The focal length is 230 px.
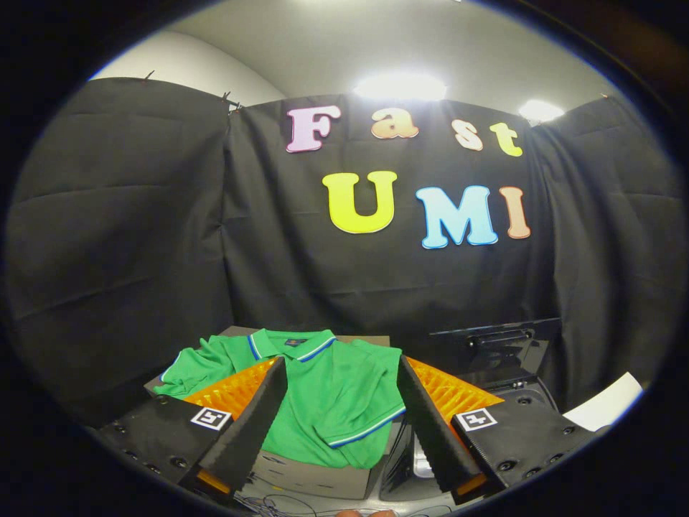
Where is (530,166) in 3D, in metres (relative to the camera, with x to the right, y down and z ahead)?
(1.019, -0.594, 0.850)

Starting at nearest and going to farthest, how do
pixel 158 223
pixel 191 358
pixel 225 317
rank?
pixel 191 358 < pixel 158 223 < pixel 225 317

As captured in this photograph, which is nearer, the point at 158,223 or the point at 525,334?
the point at 525,334

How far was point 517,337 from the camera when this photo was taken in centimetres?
36.6

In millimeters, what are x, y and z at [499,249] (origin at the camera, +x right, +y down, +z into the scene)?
(713, -50, 888)

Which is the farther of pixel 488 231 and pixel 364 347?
pixel 488 231

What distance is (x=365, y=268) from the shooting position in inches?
37.05

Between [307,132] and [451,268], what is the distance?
93.5cm

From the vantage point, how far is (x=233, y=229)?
34.54 inches

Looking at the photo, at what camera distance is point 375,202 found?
3.070 feet

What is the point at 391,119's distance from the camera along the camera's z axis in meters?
0.90

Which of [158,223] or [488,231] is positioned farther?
[488,231]

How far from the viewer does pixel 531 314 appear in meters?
0.89

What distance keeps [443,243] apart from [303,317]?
0.70 m

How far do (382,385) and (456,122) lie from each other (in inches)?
50.83

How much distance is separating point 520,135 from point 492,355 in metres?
1.38

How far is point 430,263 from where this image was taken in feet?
3.03

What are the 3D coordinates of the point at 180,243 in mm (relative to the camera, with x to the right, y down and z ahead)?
(-596, -67, 681)

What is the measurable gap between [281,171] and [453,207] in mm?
752

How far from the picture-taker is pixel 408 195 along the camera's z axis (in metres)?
0.93

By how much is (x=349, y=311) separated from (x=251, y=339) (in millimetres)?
604

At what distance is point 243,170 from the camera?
0.86m

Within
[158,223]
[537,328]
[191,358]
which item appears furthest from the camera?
[158,223]
